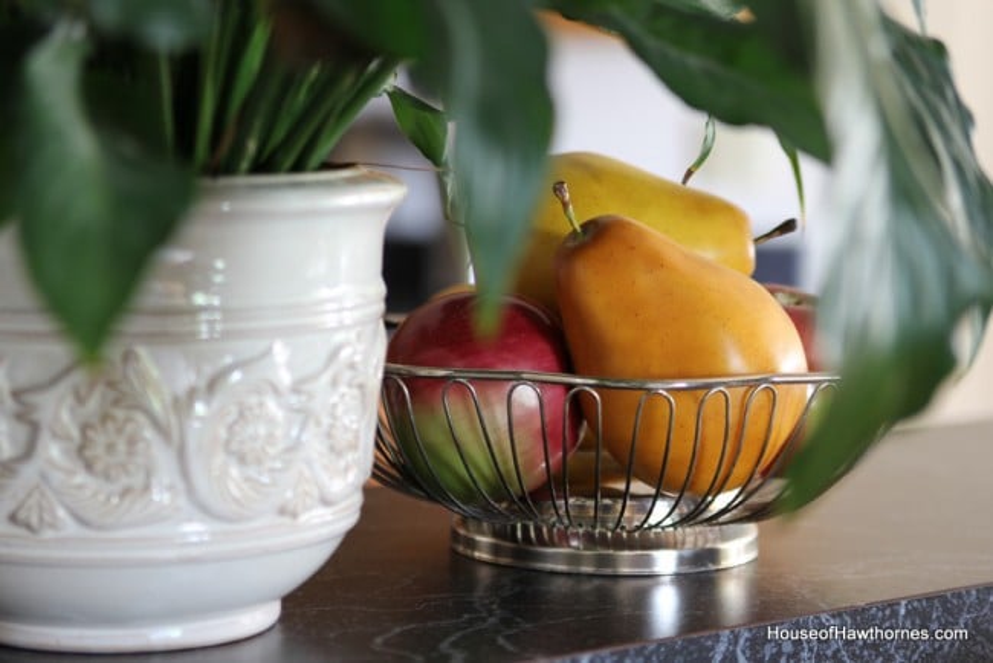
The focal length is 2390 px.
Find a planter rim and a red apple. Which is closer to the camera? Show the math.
Planter rim: pixel (298, 191), depth ≈ 76.6 cm
Red apple: pixel (498, 408), depth ≈ 90.9 cm
Comparison: 76.6 < 90.9
Closer: planter rim
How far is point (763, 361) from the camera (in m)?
0.887
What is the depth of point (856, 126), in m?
0.664
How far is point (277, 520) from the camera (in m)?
0.789
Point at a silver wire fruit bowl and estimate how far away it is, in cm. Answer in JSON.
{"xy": [593, 469], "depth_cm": 95.6}
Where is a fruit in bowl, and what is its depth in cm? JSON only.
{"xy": [676, 341], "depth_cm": 88.3}
